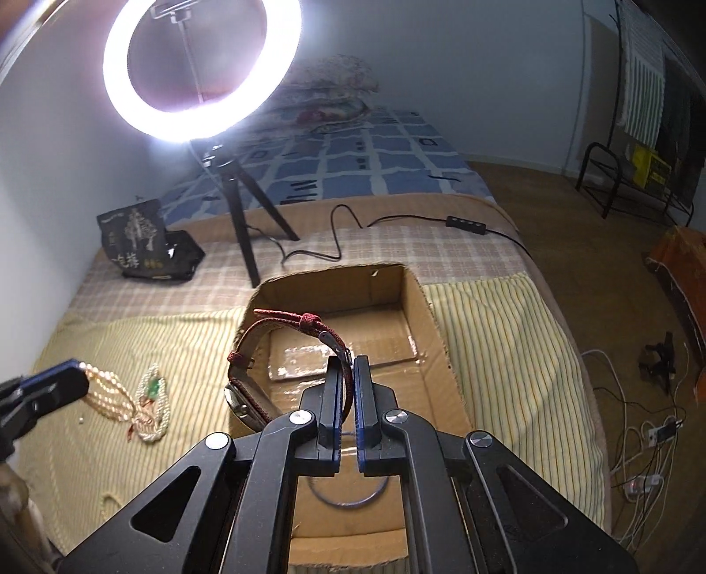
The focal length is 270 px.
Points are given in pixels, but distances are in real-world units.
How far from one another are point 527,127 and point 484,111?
31.9 cm

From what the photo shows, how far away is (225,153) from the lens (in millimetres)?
292

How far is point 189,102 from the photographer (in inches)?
8.70

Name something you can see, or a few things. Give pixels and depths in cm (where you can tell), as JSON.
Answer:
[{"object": "blue ring", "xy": [348, 496]}, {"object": "box", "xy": [437, 335], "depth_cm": 21.8}, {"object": "red watch", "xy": [245, 406], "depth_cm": 10.9}]

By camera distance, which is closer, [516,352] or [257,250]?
[516,352]

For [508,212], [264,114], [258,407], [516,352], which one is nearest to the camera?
[258,407]

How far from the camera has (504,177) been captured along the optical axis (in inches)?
50.45

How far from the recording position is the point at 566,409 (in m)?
0.20

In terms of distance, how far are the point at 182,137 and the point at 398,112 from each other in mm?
1254

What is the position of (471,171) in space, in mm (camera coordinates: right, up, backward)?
(321, 315, -603)

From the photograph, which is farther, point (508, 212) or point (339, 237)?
point (508, 212)

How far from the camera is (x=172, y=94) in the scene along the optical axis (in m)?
0.21

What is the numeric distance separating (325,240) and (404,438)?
37.8cm

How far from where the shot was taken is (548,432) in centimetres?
18.8

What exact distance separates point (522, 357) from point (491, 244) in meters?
0.20

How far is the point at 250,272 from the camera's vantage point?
0.37 m

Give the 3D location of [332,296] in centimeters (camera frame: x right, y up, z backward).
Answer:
(-1.7, -0.3, -29.9)

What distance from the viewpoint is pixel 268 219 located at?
0.48 m
